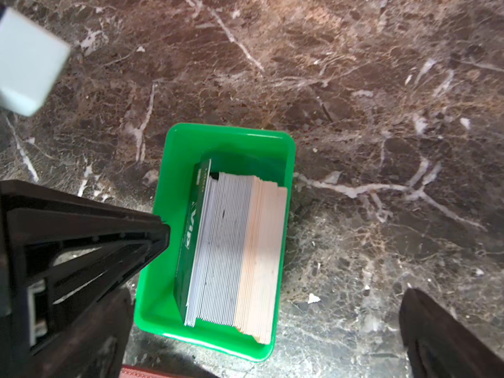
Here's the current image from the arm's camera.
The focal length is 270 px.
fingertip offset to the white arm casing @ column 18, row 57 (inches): 3 to the left; 3 up; 1 forward
